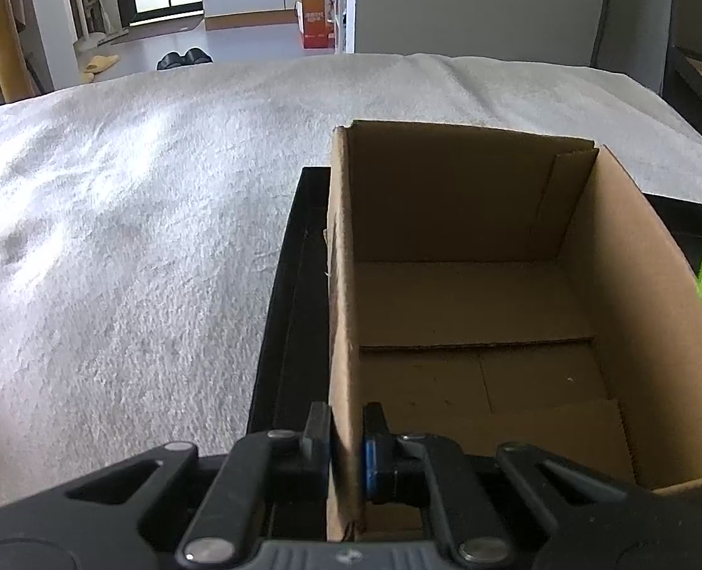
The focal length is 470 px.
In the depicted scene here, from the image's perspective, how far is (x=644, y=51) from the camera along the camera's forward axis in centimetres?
122.1

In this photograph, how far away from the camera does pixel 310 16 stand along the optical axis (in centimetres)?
187.9

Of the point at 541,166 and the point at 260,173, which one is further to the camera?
the point at 260,173

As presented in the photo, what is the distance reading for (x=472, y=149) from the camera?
229mm

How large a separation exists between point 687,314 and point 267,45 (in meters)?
2.294

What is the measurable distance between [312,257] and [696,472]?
0.808 ft

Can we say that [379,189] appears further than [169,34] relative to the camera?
No

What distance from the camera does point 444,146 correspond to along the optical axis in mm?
228

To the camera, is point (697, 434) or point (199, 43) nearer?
point (697, 434)

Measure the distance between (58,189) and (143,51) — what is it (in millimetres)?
2275

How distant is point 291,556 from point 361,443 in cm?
5.5

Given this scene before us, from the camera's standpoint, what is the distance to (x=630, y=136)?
473 mm

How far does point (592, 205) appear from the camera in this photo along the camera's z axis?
9.21 inches

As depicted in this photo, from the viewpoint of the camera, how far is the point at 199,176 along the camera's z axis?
39.9 cm

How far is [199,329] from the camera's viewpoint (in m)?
0.261

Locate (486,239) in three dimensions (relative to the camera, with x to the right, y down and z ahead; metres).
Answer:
(0.079, -0.027, 0.266)

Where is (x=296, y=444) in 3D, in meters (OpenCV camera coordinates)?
(-0.012, 0.037, 0.104)

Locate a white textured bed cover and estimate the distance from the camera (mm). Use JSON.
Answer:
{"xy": [101, 273], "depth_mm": 298}
